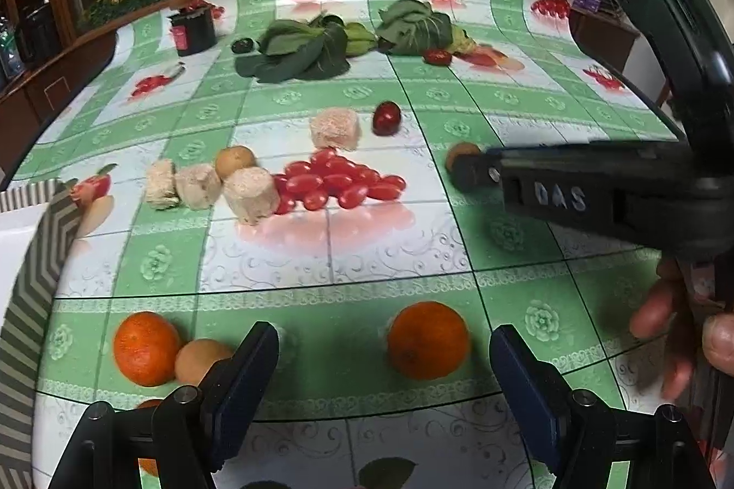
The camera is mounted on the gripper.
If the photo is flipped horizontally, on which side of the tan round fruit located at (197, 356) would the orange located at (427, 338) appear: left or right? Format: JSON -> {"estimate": "left"}
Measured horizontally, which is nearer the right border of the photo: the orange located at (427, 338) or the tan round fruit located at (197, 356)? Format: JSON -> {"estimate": "the orange"}
